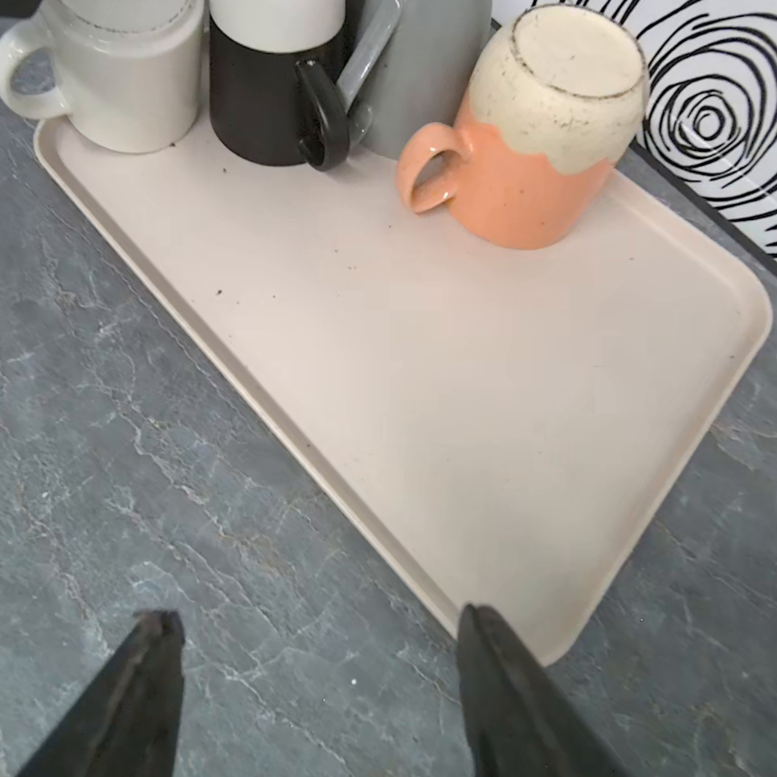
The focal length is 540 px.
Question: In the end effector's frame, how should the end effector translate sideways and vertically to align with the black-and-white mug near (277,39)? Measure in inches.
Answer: Left by 0.7in, up by 3.4in.

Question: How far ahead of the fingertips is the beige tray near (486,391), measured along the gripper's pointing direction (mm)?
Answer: Approximately 175mm.

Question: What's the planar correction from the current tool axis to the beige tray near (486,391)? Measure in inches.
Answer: Right by 3.5in, down by 2.7in.

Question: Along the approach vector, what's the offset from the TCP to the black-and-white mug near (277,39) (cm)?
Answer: Approximately 24.9cm.

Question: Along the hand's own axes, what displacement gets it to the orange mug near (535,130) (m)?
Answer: Right by 0.107m, up by 0.049m, forward by 0.210m.

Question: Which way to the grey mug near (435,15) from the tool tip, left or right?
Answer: Right.

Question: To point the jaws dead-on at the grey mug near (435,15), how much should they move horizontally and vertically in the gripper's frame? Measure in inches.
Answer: Right by 2.5in, up by 3.8in.

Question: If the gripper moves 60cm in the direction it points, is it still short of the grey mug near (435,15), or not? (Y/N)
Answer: N.

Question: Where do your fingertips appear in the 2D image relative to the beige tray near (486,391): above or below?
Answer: Below.

